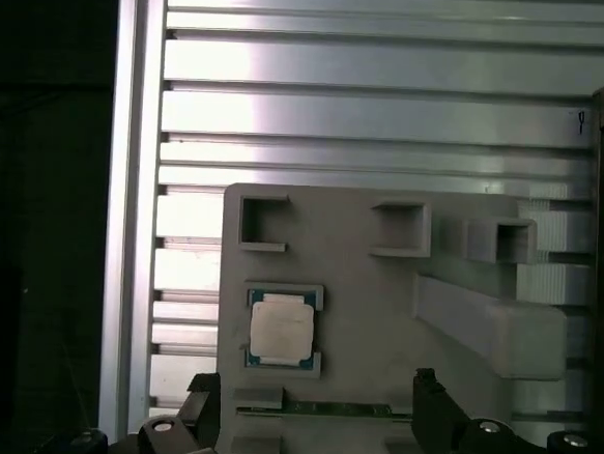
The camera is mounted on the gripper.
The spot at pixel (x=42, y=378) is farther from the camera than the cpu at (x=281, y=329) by 83.4 cm.
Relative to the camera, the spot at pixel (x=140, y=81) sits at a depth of 31.0 cm.
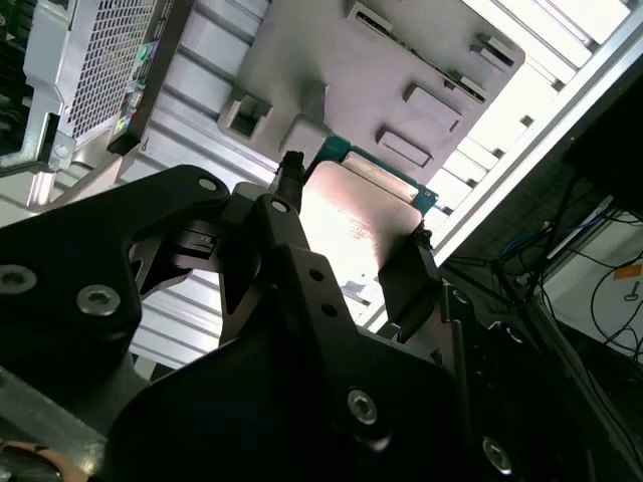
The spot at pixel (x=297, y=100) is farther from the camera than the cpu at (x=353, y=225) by 23.0 cm.
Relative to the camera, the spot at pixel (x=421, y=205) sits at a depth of 15.0 cm.
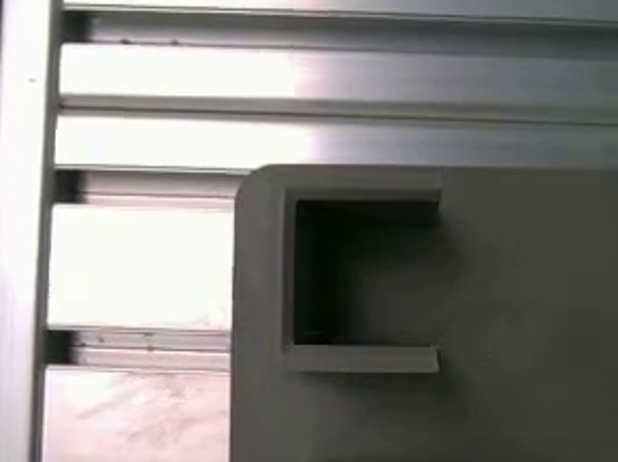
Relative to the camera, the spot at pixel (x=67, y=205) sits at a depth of 21.8 cm.
